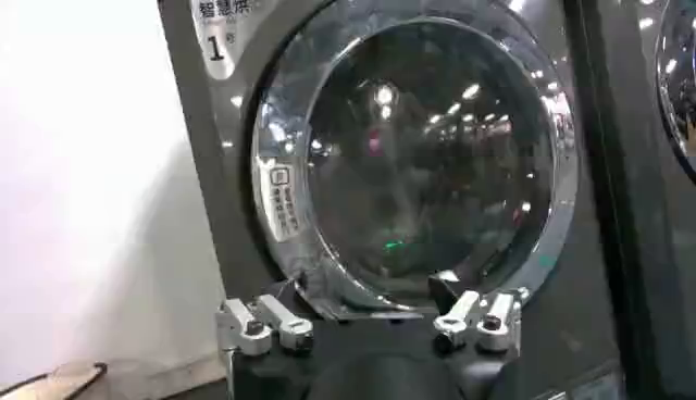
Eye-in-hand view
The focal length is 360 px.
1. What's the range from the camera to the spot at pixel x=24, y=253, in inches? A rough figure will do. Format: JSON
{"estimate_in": 42}
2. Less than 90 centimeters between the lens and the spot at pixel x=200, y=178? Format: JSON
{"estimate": true}
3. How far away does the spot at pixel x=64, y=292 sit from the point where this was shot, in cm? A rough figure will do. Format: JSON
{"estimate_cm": 111}
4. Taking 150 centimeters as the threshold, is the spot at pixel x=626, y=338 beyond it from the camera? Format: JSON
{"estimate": false}
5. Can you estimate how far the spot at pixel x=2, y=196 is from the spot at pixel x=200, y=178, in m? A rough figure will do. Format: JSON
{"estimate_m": 0.98}
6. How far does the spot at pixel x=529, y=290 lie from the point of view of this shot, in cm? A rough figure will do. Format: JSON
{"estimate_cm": 59}
